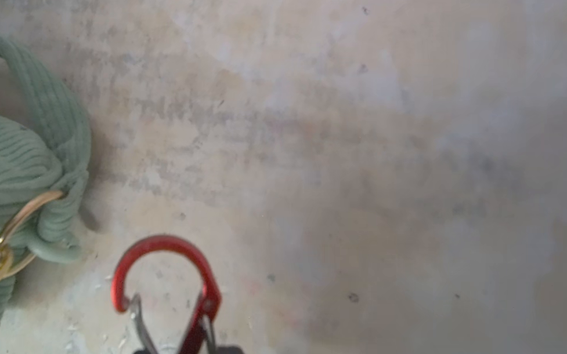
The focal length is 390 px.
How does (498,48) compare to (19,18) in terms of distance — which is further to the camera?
(19,18)

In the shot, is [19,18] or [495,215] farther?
[19,18]

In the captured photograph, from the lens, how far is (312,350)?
0.445ft

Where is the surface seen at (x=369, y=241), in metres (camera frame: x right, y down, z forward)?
(0.024, 0.018, 0.135)

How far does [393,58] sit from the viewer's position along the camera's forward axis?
0.136 m

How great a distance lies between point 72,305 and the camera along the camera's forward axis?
0.489 feet

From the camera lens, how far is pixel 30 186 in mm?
115

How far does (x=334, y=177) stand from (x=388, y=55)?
1.61 inches

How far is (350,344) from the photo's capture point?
0.441 ft

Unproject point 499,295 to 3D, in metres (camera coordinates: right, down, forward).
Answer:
(0.056, 0.029, 0.130)

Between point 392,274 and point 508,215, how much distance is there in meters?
0.034

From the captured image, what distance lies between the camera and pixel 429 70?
13.4cm

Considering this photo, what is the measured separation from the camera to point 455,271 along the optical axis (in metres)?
0.131

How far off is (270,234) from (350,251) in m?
0.025

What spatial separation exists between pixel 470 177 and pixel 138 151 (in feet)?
0.364

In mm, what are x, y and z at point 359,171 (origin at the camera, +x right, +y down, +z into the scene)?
(22, -2, 136)

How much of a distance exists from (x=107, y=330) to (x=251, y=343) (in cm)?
5.6

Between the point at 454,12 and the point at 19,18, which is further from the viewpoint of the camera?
the point at 19,18

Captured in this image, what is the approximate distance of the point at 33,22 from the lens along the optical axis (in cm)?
15.8

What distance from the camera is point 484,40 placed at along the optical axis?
0.433ft

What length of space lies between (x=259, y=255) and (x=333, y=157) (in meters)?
0.040
